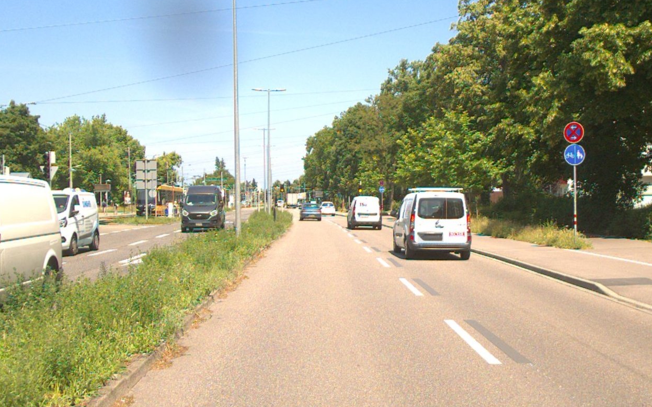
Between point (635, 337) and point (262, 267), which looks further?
point (262, 267)

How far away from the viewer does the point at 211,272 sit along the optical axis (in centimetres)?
1363

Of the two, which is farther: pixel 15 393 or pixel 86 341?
pixel 86 341

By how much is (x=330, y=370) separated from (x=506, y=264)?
45.2 ft

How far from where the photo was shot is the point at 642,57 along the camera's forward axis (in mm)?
27797

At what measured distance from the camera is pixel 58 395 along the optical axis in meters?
5.88

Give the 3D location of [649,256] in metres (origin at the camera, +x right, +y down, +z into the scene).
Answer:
(7.84, 1.22, 20.32)

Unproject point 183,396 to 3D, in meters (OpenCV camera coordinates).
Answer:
(-1.11, 1.44, 6.60)

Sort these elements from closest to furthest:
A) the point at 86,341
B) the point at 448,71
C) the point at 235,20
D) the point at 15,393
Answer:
the point at 15,393 < the point at 86,341 < the point at 235,20 < the point at 448,71

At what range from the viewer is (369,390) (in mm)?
6889

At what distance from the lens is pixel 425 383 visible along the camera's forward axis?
23.3 ft

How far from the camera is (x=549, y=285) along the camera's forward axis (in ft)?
51.8

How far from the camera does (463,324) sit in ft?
34.6

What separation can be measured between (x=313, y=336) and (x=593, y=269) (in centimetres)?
962

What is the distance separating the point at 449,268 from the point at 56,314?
42.9 feet

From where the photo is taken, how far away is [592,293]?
14350 mm

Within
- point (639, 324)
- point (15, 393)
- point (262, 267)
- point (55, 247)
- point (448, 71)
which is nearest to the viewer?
point (15, 393)

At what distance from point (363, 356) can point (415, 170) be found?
169 feet

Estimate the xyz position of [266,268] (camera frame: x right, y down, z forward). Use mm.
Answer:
(-1331, 1404, 19084)

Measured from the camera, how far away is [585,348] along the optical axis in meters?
8.90

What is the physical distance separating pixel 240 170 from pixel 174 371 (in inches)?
774

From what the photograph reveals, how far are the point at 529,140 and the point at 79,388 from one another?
39.1 metres

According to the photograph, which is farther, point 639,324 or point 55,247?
point 55,247
